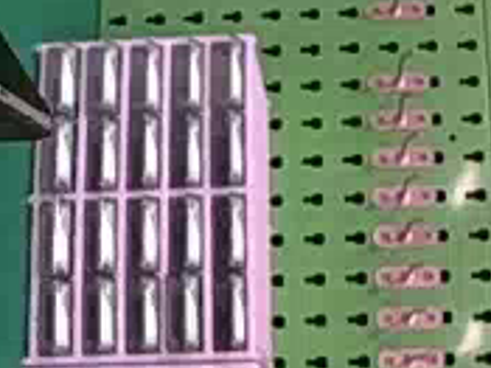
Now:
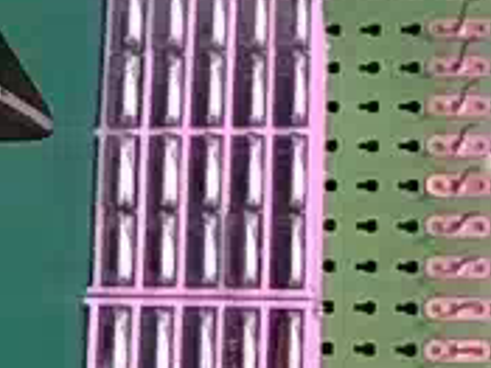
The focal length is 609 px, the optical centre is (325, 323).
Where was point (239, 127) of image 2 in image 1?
[176, 189]
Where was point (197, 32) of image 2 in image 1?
[131, 95]
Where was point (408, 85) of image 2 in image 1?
[351, 139]
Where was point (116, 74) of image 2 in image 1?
[49, 141]
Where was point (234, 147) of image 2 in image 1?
[171, 209]
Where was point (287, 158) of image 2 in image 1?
[225, 218]
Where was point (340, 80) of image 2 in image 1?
[284, 136]
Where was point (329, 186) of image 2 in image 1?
[275, 242]
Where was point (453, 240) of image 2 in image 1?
[402, 290]
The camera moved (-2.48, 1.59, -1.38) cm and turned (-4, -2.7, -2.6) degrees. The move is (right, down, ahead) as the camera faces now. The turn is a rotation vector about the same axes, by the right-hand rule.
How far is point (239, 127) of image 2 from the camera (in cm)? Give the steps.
Same point in image 1: (176, 189)
Lens distortion: small
With the camera's turn undone = (176, 189) rotated by (4, 2.7, 2.6) degrees = (211, 139)
Shift in x = 211 - 239 = -28 px
Pixels from centre = 211 - 325 = -114 px
Depth = (focal length * move right - pixels from centre * move ahead) / shift = (609 * (-2.48) - (-114) * (-1.38)) / (-28) = (-1510.32 - 157.32) / (-28) = -1667.64 / (-28) = 59.6 cm
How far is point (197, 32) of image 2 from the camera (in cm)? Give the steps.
Same point in image 1: (131, 95)
Lens distortion: small
With the camera's turn undone = (131, 95) rotated by (4, 2.7, 2.6) degrees = (169, 40)
Shift in x = 169 - 197 = -28 px
Pixels from centre = 169 - 325 = -156 px
Depth = (focal length * move right - pixels from centre * move ahead) / shift = (609 * (-2.48) - (-156) * (-1.38)) / (-28) = (-1510.32 - 215.28) / (-28) = -1725.6 / (-28) = 61.6 cm
